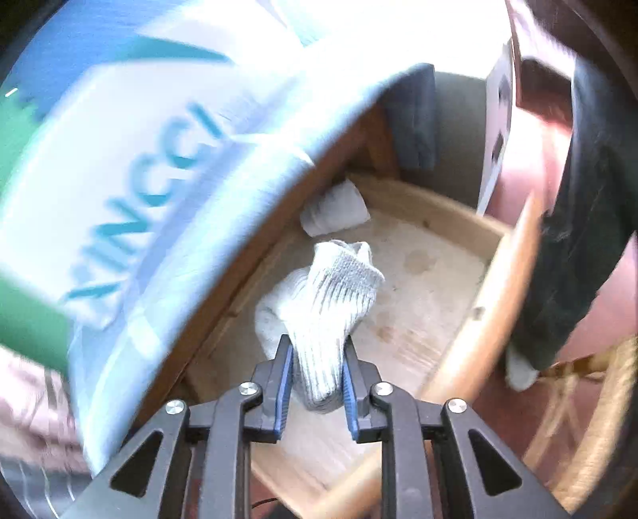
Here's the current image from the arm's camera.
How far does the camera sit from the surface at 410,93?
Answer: About 167 millimetres.
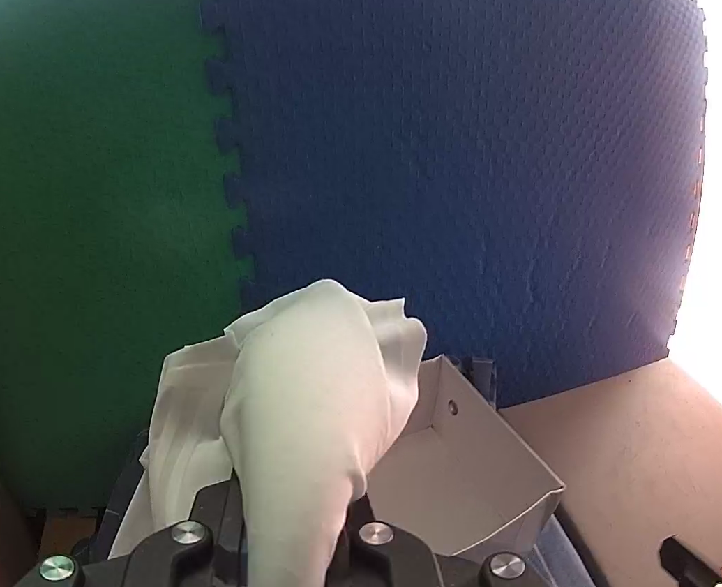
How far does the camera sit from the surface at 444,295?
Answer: About 697 millimetres.
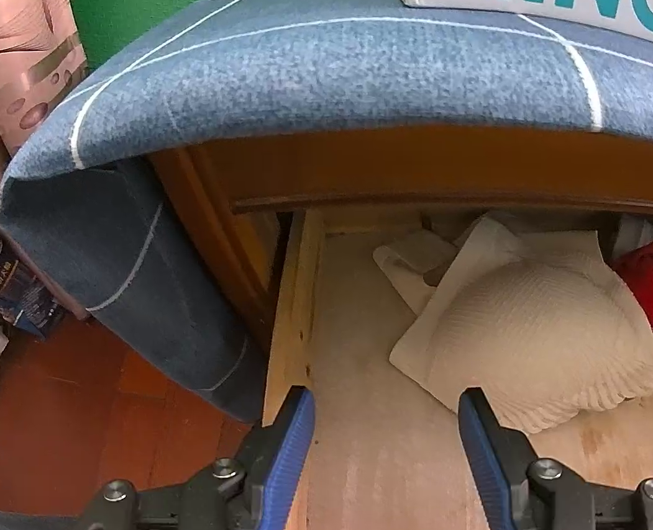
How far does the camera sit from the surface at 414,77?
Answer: About 72 millimetres.
